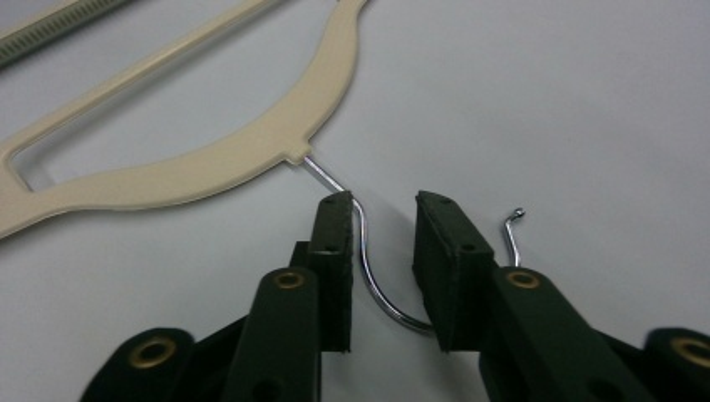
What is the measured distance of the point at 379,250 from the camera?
0.360ft

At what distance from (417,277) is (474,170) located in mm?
43

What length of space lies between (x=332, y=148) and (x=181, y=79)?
6.9 cm

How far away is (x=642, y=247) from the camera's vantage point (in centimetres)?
10.8

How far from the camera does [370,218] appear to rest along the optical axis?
0.114 m

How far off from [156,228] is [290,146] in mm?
50

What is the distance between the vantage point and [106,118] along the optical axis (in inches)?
5.30

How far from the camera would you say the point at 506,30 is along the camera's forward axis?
0.154m

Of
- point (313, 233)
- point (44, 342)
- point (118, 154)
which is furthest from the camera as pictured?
point (118, 154)

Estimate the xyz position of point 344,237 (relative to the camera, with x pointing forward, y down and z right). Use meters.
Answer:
(0.076, 0.008, -0.002)

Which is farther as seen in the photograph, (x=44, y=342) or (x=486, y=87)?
(x=486, y=87)

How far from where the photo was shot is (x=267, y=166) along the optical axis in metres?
0.121

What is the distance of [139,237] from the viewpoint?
0.370ft

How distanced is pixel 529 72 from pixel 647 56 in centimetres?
5.0

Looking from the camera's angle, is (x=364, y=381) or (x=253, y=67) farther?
(x=253, y=67)

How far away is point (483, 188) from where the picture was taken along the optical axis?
11.9 centimetres

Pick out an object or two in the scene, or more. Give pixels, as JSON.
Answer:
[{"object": "cream hanger", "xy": [252, 151]}]

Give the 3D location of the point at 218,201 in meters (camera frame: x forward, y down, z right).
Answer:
(0.118, 0.000, -0.044)
